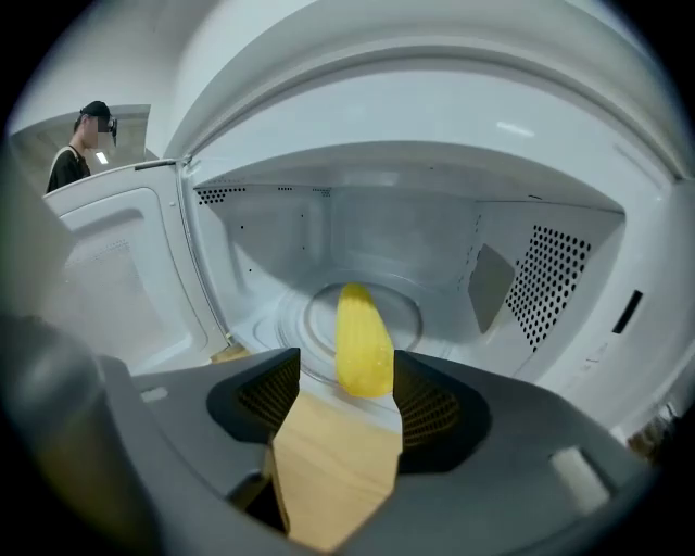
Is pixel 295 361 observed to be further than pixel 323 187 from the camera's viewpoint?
No

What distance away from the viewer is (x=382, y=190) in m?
0.290

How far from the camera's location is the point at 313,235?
34.3 cm

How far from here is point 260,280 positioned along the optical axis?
0.242 meters

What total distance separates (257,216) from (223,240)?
0.066 meters

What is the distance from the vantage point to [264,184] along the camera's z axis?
0.189 metres

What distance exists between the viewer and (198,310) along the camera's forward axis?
0.508 ft

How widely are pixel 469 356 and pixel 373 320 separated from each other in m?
0.113

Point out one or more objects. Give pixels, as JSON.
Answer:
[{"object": "round glass turntable", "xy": [418, 315]}]

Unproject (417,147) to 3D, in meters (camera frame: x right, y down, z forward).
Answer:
(0.022, -0.040, 0.043)

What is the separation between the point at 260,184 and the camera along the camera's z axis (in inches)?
7.20

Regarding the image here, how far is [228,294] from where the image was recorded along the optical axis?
18.5 centimetres

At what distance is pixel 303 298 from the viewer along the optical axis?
10.65 inches

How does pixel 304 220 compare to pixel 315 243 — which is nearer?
pixel 304 220

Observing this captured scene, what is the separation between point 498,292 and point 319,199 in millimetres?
320

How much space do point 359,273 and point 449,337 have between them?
0.213 meters

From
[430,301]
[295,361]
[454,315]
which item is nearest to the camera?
[295,361]

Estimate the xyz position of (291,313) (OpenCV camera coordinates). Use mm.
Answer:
(-85, 60, 235)
